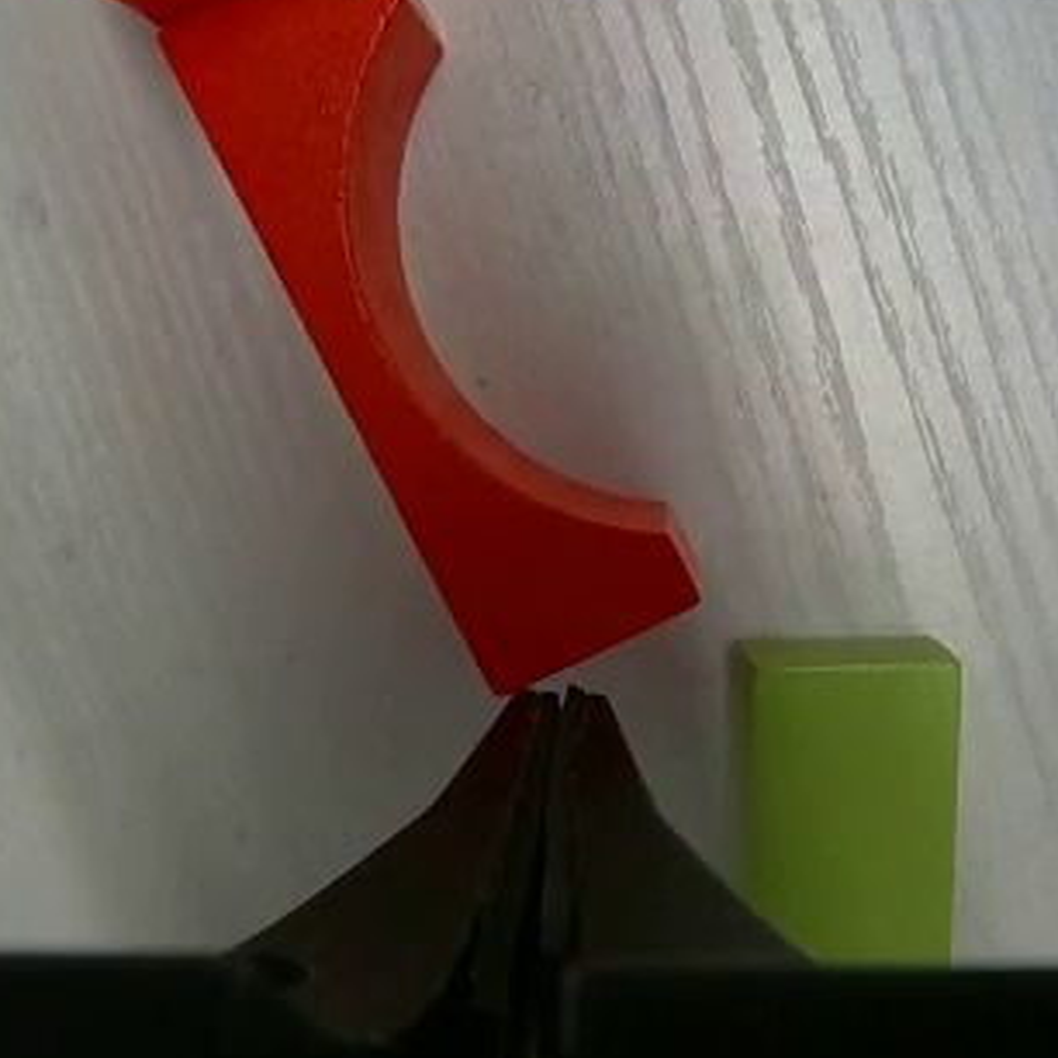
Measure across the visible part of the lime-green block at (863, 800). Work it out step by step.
Actual size ≈ 2.5 cm
Edge pixels: (738, 800), (956, 800)
Size in pixels = 956 - 738 = 218 px
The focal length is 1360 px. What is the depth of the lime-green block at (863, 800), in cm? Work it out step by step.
Depth = focal length · actual size / size in pixels = 1360 · 2.5 / 218 = 15.6 cm
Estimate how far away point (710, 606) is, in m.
0.166
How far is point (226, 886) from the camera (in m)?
0.174
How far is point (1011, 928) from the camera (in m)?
0.173
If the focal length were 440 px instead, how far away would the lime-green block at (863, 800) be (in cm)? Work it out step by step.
Depth = focal length · actual size / size in pixels = 440 · 2.5 / 218 = 5.0 cm
